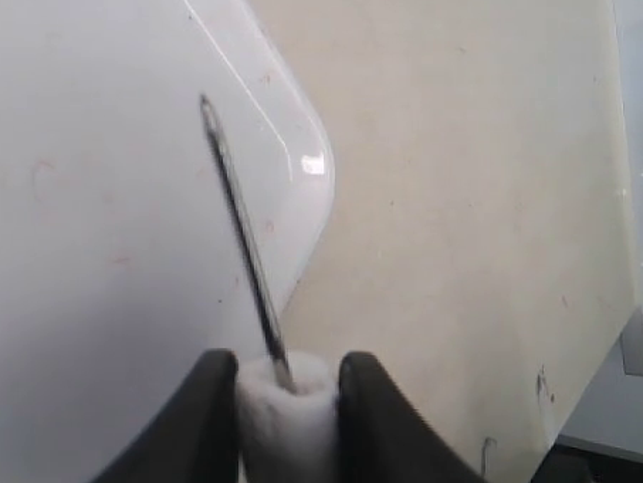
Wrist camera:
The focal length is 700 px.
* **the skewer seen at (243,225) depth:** 247mm
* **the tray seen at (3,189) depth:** 172mm
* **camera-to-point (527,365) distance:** 488mm
